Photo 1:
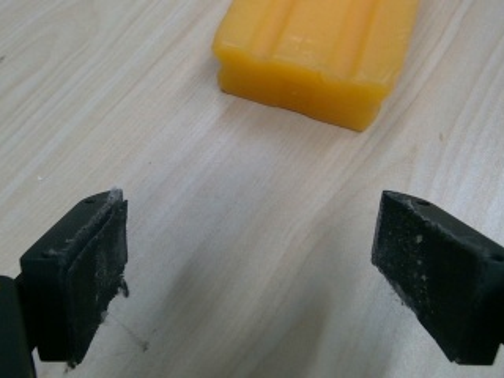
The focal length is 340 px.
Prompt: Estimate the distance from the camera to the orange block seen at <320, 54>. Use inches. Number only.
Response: 5.1

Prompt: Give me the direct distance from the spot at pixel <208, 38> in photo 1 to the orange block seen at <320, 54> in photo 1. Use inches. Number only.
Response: 2.8

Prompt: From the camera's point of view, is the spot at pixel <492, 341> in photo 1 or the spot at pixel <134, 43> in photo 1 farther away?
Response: spot at pixel <134, 43> in photo 1

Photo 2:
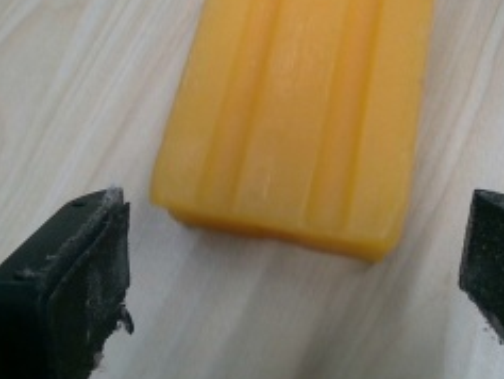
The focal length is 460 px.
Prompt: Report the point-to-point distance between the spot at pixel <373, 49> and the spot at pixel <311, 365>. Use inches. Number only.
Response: 3.7

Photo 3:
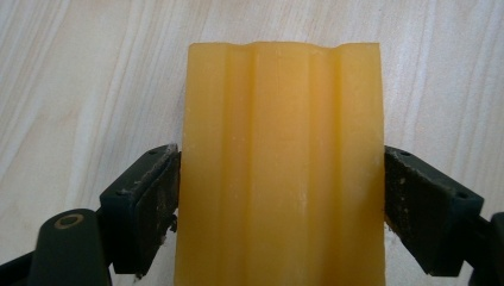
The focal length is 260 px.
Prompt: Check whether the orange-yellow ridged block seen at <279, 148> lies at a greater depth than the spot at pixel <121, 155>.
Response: no

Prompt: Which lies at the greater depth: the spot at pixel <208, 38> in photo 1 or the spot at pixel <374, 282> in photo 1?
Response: spot at pixel <208, 38> in photo 1

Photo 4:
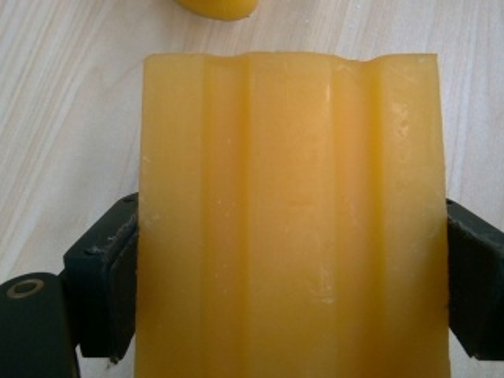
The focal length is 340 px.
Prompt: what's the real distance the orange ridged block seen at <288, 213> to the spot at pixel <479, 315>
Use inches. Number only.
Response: 1.7

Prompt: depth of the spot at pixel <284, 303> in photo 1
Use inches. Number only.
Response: 4.9

